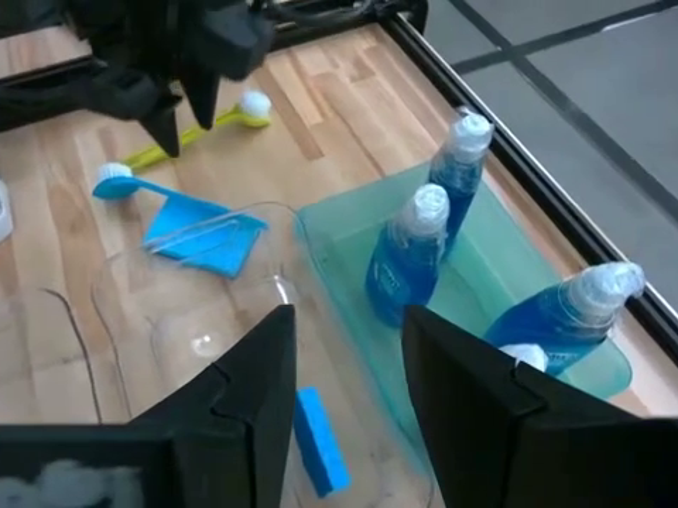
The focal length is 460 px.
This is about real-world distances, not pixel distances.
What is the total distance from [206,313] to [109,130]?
0.285 metres

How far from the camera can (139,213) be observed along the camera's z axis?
0.490 m

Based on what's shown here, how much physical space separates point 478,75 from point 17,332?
6.391 feet

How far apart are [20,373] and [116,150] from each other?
0.270 meters

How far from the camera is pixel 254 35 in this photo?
32.1 centimetres

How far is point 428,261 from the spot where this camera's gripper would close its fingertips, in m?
0.245

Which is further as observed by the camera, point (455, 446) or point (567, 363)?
point (567, 363)

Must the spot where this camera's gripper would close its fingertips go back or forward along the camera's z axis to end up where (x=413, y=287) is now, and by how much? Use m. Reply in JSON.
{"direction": "forward", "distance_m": 0.256}

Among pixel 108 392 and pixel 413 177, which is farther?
pixel 413 177

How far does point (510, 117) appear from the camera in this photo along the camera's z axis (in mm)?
1823

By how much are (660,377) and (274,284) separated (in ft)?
1.205

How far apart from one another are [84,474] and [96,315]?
45.0 cm

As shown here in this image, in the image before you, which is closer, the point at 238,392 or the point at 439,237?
the point at 238,392

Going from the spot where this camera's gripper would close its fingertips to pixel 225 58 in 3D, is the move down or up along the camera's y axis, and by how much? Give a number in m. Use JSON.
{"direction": "up", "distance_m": 0.158}

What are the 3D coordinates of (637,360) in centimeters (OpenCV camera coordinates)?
(27.7, 9.9, 43.8)

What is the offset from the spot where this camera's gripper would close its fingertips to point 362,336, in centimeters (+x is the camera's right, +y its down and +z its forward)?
(1.6, 6.0, 32.5)

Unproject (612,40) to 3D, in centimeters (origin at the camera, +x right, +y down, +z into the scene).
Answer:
(123.1, -96.5, 211.0)

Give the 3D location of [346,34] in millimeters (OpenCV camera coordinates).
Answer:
(11, -318, 662)

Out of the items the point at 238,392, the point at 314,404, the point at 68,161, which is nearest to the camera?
the point at 238,392

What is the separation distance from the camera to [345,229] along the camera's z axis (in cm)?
48.3

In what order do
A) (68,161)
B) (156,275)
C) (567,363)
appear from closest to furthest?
(567,363) → (156,275) → (68,161)

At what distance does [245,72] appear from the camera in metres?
0.330

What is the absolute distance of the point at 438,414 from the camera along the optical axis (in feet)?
0.280

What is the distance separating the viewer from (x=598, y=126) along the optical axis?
1.827 m

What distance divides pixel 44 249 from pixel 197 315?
0.185 m

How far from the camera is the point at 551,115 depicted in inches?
72.69

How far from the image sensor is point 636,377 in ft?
1.409
